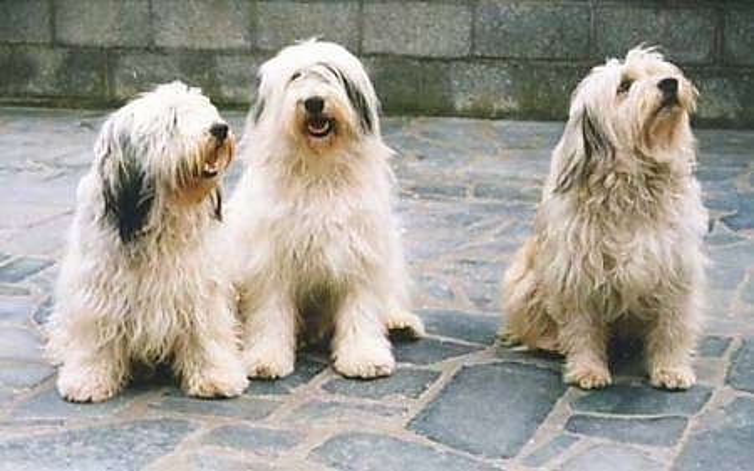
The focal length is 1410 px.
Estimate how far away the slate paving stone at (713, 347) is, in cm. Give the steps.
Edges: (699, 345), (728, 346)
Real size ≈ 10.3 cm
Size in pixels = sqrt((728 - 699)^2 + (346 - 345)^2) = 29 px
Distance from the camera = focal length * real size / size in pixels = 1410 * 10.3 / 29 = 500.8 cm
